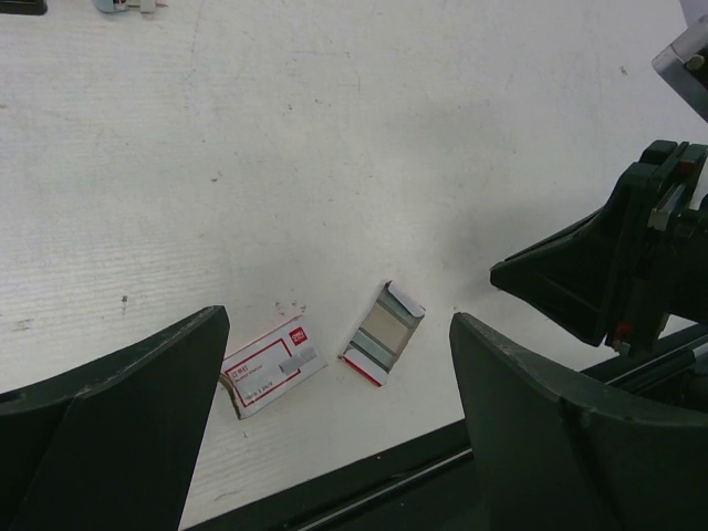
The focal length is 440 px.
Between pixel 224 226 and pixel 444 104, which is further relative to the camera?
pixel 444 104

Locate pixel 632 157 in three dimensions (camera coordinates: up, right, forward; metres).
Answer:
(0.132, 0.328, 0.503)

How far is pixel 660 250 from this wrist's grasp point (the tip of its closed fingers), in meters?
0.150

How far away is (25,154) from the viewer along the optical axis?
255mm

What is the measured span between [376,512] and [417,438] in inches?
2.35

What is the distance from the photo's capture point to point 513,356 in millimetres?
99

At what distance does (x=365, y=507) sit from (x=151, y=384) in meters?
0.260

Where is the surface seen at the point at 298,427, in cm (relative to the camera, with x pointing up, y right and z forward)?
(-10.6, -3.6, 29.4)

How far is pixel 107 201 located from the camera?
0.269 metres

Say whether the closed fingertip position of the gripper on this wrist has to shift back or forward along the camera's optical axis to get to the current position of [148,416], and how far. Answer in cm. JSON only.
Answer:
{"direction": "back", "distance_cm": 5.5}

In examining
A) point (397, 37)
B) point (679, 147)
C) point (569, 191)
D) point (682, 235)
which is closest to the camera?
point (682, 235)

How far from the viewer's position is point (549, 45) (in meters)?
0.476

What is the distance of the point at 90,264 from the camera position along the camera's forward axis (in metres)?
0.259

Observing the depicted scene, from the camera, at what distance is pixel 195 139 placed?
11.72 inches

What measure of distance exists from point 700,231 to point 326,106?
10.20 inches

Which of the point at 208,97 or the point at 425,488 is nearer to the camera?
the point at 208,97

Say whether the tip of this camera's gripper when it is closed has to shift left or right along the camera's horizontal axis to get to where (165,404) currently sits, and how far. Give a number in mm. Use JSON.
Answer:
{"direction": "left", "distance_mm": 39}

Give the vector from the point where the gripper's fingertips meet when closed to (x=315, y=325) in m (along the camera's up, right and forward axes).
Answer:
(-0.022, -0.021, 0.162)

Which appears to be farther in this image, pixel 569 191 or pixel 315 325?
pixel 569 191

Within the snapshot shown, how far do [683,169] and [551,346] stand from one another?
23.5 cm

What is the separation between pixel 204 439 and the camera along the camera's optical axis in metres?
0.269

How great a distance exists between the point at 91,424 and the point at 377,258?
277 millimetres

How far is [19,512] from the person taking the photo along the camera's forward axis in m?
0.063

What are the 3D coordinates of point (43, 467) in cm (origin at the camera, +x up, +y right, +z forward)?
(-2.9, -4.5, 6.3)

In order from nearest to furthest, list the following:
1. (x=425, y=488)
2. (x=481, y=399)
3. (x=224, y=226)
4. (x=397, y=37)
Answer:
1. (x=481, y=399)
2. (x=224, y=226)
3. (x=425, y=488)
4. (x=397, y=37)

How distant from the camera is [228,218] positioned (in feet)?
0.979

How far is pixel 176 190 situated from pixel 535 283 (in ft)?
0.783
